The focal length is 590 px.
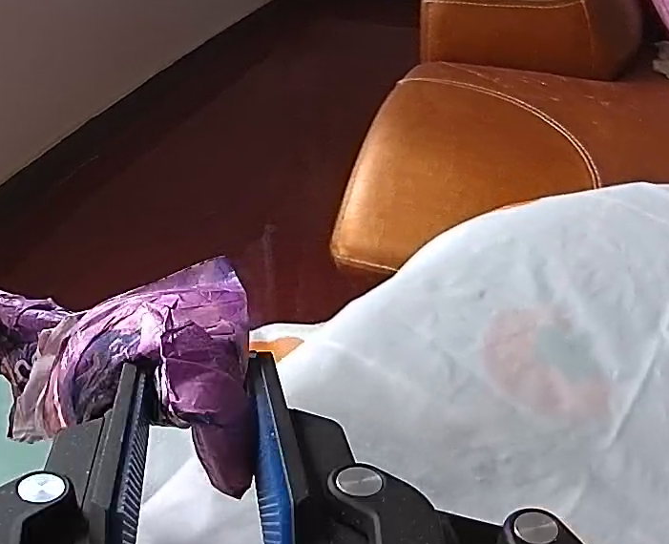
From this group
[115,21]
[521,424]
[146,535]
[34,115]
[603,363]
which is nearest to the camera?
[146,535]

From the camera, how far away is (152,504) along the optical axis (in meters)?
0.20

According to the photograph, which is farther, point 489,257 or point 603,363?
point 489,257

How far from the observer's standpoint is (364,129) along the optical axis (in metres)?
1.69

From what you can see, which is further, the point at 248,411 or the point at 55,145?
the point at 55,145

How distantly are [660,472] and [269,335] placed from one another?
0.43 metres

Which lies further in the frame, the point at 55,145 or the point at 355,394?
the point at 55,145

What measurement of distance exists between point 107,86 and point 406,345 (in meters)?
1.57

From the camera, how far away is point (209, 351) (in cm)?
10.7

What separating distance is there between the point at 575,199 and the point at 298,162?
127.4cm

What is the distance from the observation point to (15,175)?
1.31 metres

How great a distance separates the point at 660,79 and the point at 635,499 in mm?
1089

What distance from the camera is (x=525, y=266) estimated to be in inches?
11.46

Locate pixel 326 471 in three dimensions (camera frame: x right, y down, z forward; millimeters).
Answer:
(0, 29, 83)

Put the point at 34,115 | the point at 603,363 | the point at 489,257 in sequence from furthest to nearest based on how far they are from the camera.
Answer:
the point at 34,115
the point at 489,257
the point at 603,363

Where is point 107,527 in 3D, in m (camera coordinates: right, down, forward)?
(-0.028, 0.034, 0.068)

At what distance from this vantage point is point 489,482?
209mm

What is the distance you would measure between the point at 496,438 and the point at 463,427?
0.01m

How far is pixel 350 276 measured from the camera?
0.83 metres

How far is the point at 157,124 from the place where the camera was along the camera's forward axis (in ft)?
5.68

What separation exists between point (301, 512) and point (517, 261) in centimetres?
24.4

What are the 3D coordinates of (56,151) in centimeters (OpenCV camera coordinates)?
(-73.0, -32.1, 141.6)

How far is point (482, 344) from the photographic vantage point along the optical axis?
0.839ft
